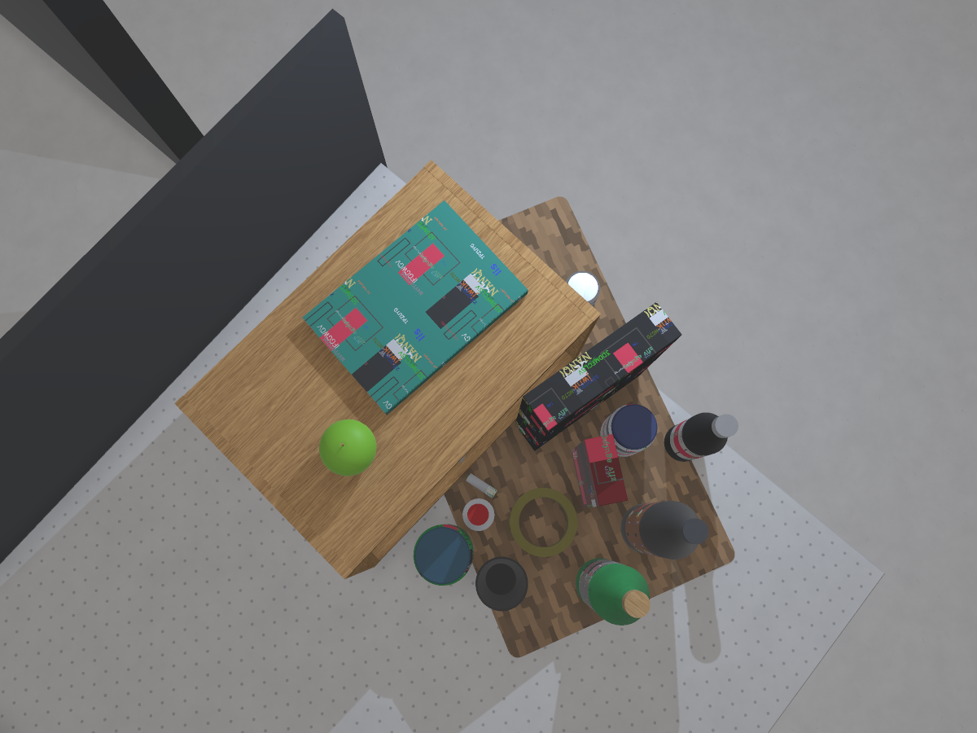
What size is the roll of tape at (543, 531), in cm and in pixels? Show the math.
Actual size: about 10.3 cm
Edges: (543, 488), (543, 556)
Apparent size = 556 - 488 = 68 px
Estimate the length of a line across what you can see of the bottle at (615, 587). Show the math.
Actual size: about 7.2 cm
Edges: (596, 611), (632, 568)
Apparent size = sqrt((632 - 596)^2 + (611 - 568)^2) = 56 px
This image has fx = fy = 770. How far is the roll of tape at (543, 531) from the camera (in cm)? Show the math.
Distance = focal length * actual size / apparent size = 770 * 10.3 / 68 = 116.6 cm
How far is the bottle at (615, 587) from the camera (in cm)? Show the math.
Distance = focal length * actual size / apparent size = 770 * 7.2 / 56 = 99.0 cm
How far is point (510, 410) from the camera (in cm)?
122.4
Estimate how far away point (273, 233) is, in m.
1.187
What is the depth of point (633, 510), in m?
1.154
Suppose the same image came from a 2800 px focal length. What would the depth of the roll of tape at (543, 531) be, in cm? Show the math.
Distance = focal length * actual size / apparent size = 2800 * 10.3 / 68 = 424.1 cm
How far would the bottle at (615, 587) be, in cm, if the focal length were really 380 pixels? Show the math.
Distance = focal length * actual size / apparent size = 380 * 7.2 / 56 = 48.9 cm
